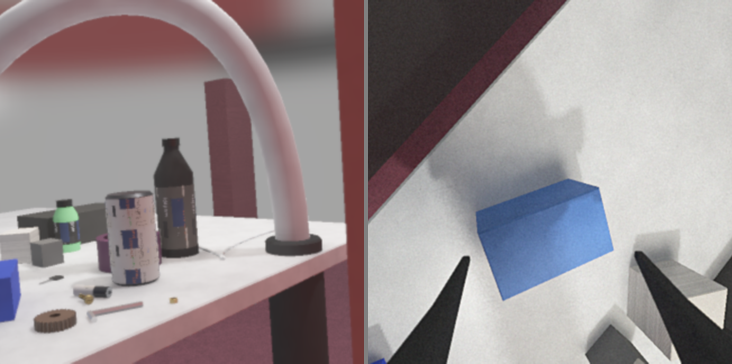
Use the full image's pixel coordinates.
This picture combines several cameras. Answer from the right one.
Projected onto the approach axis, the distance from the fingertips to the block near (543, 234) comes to 2 centimeters.
